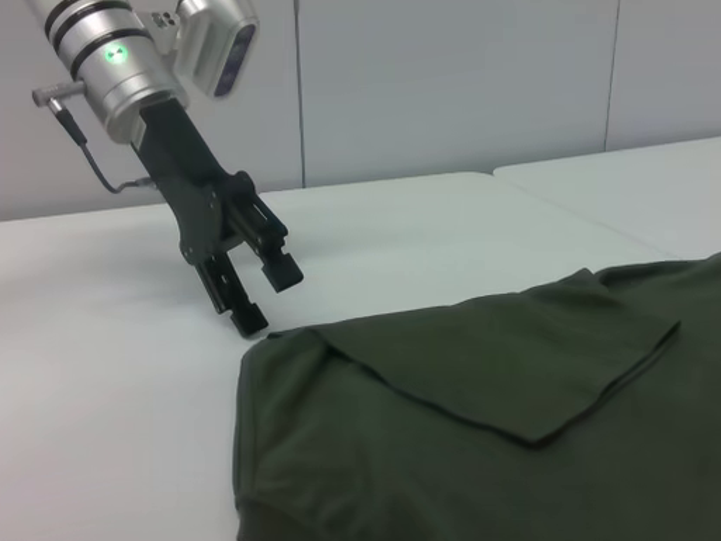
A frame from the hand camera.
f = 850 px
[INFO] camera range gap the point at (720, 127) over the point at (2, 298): 48 centimeters
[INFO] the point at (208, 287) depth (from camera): 60 centimeters
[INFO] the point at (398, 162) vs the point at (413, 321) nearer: the point at (413, 321)
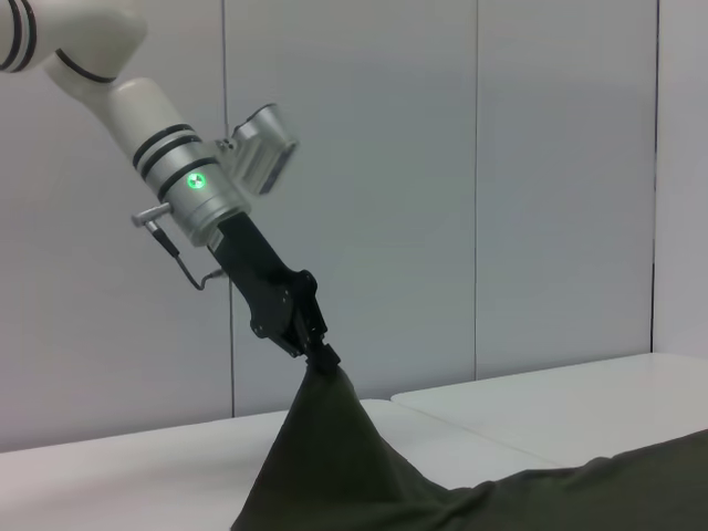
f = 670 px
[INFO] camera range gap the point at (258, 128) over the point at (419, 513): 9 centimeters
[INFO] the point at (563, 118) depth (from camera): 113 centimeters
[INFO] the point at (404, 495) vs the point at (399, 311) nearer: the point at (404, 495)
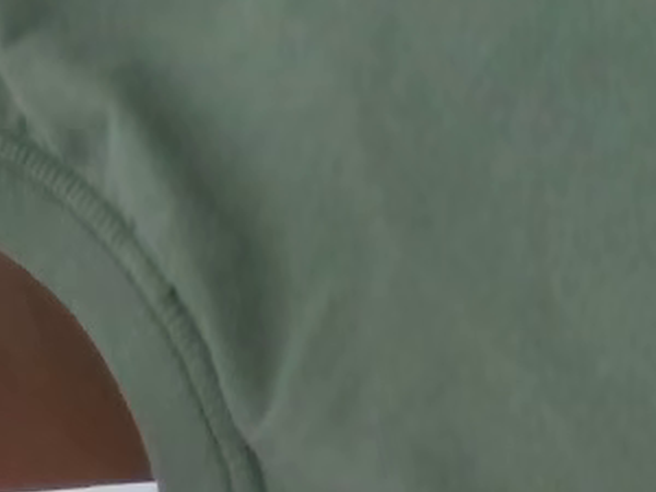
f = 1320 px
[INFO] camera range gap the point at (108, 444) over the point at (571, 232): 43 centimeters
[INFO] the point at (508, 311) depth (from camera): 23 centimeters
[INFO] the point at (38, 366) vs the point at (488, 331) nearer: the point at (488, 331)
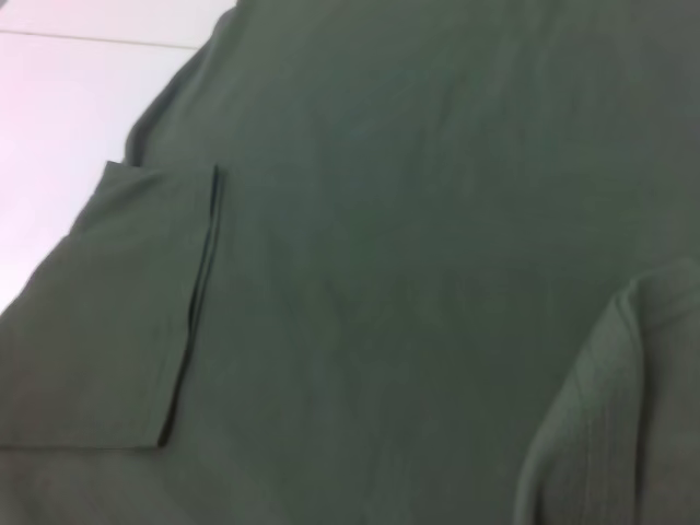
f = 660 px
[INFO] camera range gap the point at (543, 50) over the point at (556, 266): 8 centimeters
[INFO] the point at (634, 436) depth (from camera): 26 centimeters
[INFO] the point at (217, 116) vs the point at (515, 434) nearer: the point at (515, 434)
